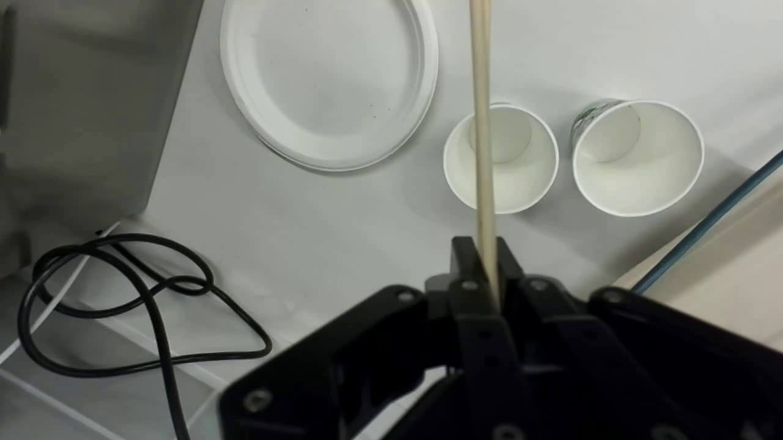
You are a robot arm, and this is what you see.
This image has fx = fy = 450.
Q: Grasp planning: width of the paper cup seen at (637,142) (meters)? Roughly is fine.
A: Probably around 0.11 m.
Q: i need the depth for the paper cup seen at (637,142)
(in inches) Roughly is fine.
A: Roughly 16 in.
